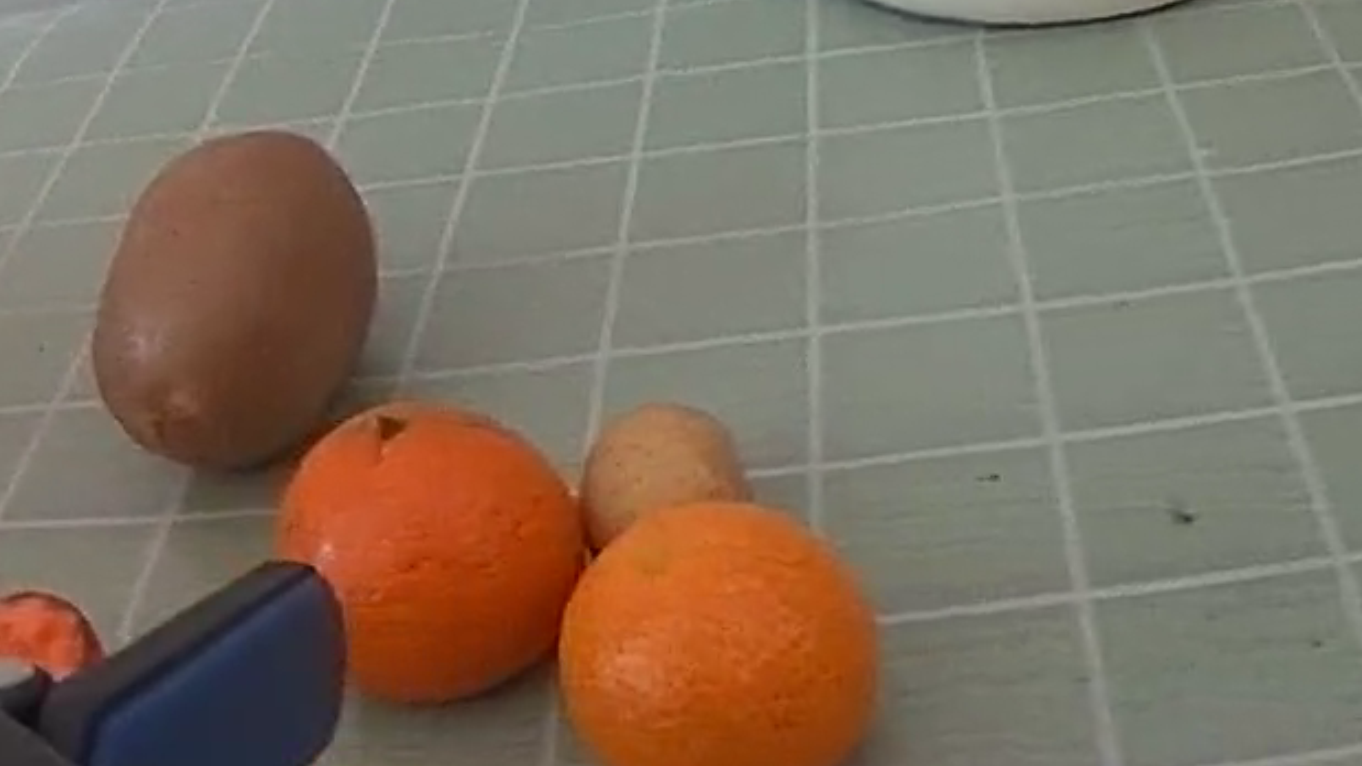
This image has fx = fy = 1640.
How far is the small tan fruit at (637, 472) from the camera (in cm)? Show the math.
Actual size ≈ 2.2 cm
Endpoints: (579, 493), (731, 439)
Size in the image = √((731 − 579)² + (493 − 439)²) = 161 px
Distance from the camera = focal length × actual size ÷ size in the image = 1640 × 2.2 ÷ 161 = 22.4 cm
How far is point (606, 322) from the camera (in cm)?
28.0
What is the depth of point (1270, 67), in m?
0.327
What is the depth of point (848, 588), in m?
0.188
